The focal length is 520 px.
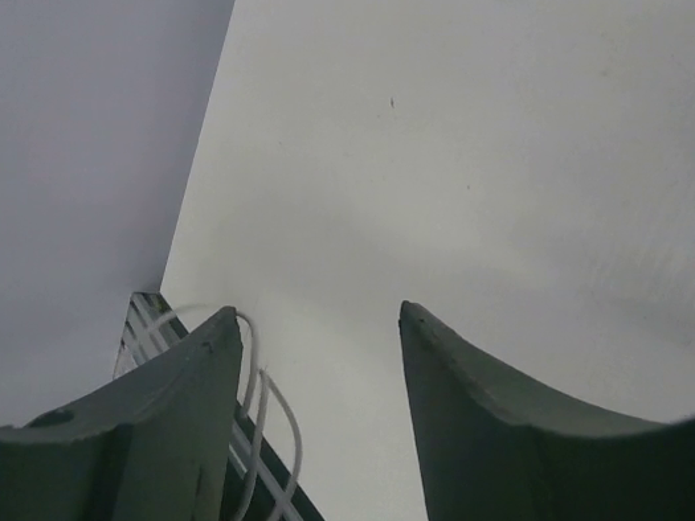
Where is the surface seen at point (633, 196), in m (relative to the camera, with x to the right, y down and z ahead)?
(0.119, -0.027, 0.218)

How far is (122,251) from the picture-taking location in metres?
0.64

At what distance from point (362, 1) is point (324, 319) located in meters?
0.23

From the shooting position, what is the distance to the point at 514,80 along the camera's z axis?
267mm

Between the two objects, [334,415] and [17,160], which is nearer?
[334,415]

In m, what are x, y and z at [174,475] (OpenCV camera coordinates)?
(-0.027, 0.033, 0.078)

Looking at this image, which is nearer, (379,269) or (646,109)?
(646,109)

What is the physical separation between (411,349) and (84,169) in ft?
1.86

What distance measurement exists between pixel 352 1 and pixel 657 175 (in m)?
0.26

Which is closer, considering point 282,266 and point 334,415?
point 334,415

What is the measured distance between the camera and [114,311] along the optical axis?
26.27 inches

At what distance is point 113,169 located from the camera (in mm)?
598

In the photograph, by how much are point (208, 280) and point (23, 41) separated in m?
0.31

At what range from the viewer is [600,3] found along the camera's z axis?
23.7 centimetres

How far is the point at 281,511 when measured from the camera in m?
0.38

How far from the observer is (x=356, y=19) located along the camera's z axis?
0.37 meters

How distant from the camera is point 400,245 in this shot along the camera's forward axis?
31.6cm

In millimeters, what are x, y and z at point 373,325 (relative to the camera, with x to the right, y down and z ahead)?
(16, 41, 325)

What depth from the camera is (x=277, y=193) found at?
42.8 centimetres

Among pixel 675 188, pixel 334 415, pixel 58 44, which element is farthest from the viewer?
pixel 58 44

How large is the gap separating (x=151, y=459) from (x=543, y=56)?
0.846 ft

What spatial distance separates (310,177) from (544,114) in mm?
189

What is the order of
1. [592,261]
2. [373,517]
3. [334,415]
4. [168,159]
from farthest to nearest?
1. [168,159]
2. [334,415]
3. [373,517]
4. [592,261]
